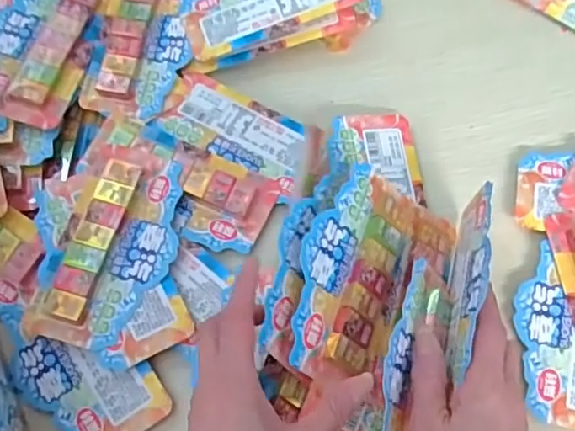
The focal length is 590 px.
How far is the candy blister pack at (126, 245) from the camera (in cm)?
41.1
